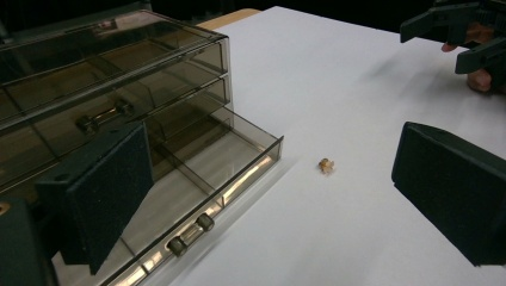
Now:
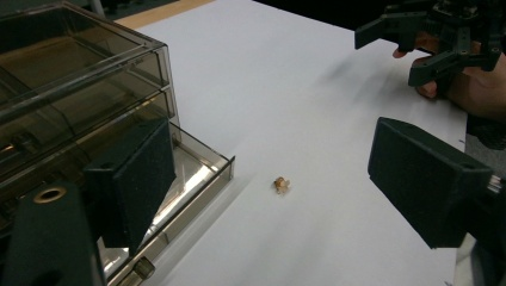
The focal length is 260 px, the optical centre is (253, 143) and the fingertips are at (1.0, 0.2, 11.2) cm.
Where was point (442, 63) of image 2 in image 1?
[493, 49]
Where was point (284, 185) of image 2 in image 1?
[328, 166]
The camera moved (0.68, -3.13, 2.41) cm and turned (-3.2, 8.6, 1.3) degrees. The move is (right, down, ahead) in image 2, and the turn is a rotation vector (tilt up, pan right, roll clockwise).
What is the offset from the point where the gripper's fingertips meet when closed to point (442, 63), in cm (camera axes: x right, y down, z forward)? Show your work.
Same point in image 1: (493, 49)
Lens distortion: small
With the camera's turn undone = (493, 49) rotated by (3.2, -8.6, -1.3) degrees = (431, 39)
Parallax in y = 39 − 63 = -24 px
Pixels from centre = 39 − 143 = -104 px
Depth = (focal length × move down − pixels from centre × move ahead) ÷ parallax = (260 × (-3.13) − (-104) × 2.41) ÷ (-24) = (-813.8 − (-250.64)) ÷ (-24) = -563.16 ÷ (-24) = 23.5 cm
Right of the camera ≈ 17.3 cm
Down from the camera ≈ -7.3 cm
From the fingertips = (right, down, depth) − fingertips = (17.3, -7.3, 23.5) − (1.0, 0.2, 11.2) = (16.3, -7.5, 12.3) cm
Between the fingers? no
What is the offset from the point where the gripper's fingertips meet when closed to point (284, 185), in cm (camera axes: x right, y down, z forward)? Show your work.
Same point in image 1: (328, 166)
Lens distortion: small
With the camera's turn undone = (328, 166) rotated by (3.2, -8.6, -1.3) degrees = (287, 150)
Parallax in y = 150 − 185 = -35 px
Pixels from centre = 150 − 143 = 7 px
Depth = (focal length × move down − pixels from centre × move ahead) ÷ parallax = (260 × (-3.13) − 7 × 2.41) ÷ (-35) = (-813.8 − 16.87) ÷ (-35) = -830.67 ÷ (-35) = 23.7 cm
Right of the camera = (x − centre x) × depth ÷ focal length = (284 − 253) × 23.7 ÷ 260 = 2.8 cm
Down from the camera = (y − centre y) × depth ÷ focal length = (185 − 143) × 23.7 ÷ 260 = 3.8 cm
From the fingertips = (right, down, depth) − fingertips = (2.8, 3.8, 23.7) − (1.0, 0.2, 11.2) = (1.8, 3.6, 12.5) cm
Between the fingers? no
